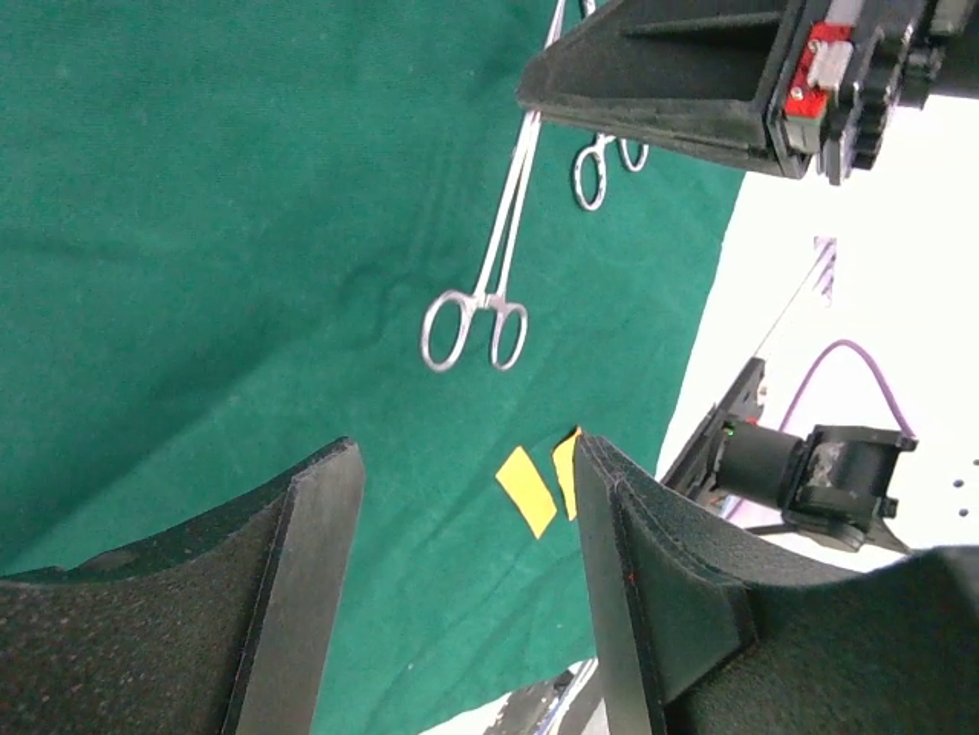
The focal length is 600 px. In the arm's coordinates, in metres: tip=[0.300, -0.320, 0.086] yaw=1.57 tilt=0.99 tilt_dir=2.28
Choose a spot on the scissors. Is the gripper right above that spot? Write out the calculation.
Scissors: pixel (481, 299)
Spot straight below the gripper: (312, 393)
Gap right in the picture ≈ 0.078 m
Gap up in the picture ≈ 0.020 m
Picture right, in the arm's axes = (cos(yaw), sin(yaw)) = (cos(1.57), sin(1.57)) = (0.001, 1.000)
Picture up, in the arm's axes = (-sin(yaw), cos(yaw)) = (-1.000, 0.001)
Move = gap right × picture right + gap up × picture up = 0.078 × (0.001, 1.000) + 0.020 × (-1.000, 0.001) = (-0.020, 0.078) m
Target = tip + move = (0.300, -0.320) + (-0.020, 0.078) = (0.280, -0.242) m
Distance to move = √((-0.020)² + 0.078²) = 0.081 m
Lined up (within 0.02 m)? 0.081 ≥ 0.02, so no
